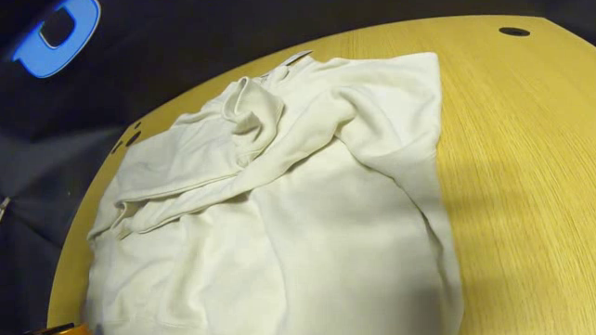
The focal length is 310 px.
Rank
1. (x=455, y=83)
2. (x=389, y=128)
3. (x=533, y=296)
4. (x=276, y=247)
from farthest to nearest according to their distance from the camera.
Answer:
(x=455, y=83), (x=389, y=128), (x=276, y=247), (x=533, y=296)

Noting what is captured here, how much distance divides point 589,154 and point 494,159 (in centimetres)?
9.4

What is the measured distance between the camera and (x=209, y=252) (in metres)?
0.253

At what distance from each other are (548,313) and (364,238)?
131mm

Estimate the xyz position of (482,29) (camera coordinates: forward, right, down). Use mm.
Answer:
(417, 290, -314)

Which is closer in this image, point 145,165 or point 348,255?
point 348,255

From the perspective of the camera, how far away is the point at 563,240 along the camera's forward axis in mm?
131

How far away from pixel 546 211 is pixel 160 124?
717 mm

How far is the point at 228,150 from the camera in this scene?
1.119ft

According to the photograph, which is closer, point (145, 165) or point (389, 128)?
point (389, 128)

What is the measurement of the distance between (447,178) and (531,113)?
0.439ft

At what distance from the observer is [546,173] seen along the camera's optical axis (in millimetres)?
173

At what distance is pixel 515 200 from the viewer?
169 millimetres

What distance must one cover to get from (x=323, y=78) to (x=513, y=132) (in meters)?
0.255

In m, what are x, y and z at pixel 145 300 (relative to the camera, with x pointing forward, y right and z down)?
(0.245, -0.164, 0.130)

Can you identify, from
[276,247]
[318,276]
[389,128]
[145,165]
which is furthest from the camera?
[145,165]

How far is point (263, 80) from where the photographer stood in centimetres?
50.4

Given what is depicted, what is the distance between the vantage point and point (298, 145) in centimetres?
27.7

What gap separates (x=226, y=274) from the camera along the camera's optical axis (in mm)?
224

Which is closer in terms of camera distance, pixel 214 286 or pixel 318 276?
pixel 318 276

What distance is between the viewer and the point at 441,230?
0.164m

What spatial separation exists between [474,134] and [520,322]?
18.5cm

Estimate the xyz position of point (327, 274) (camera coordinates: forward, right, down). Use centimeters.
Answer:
(17.8, 1.7, 7.6)
